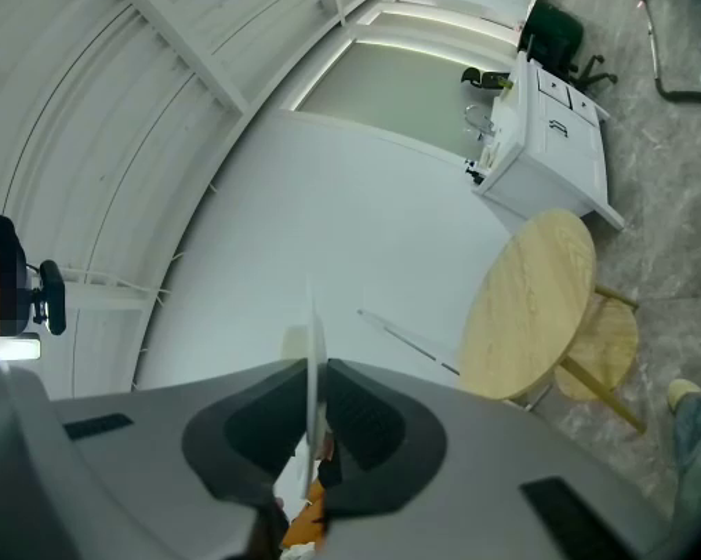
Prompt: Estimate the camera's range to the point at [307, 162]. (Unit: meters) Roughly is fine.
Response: 1.4 m.

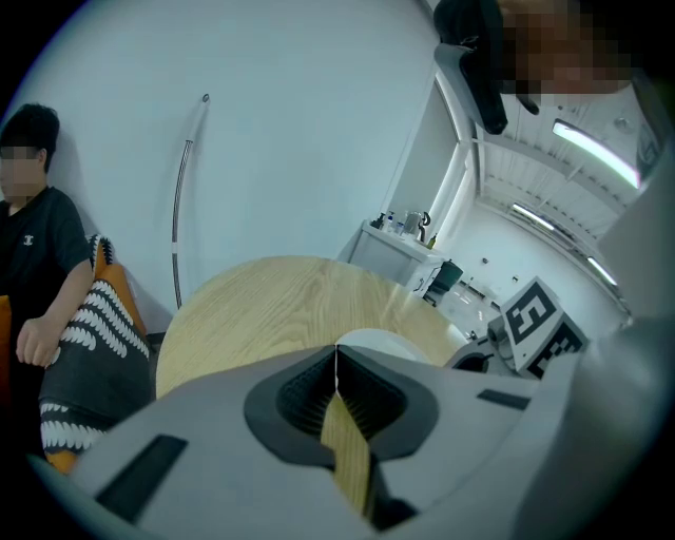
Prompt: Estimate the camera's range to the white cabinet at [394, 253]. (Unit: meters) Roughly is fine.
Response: 1.0 m.

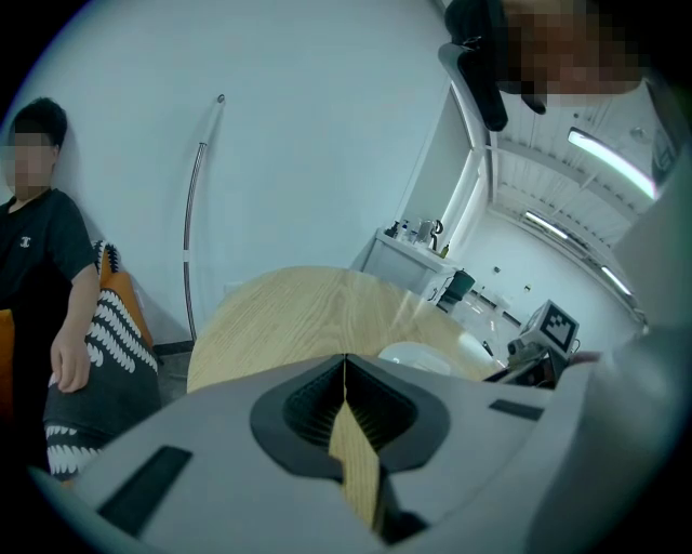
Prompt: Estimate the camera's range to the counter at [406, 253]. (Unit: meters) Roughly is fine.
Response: 1.0 m.

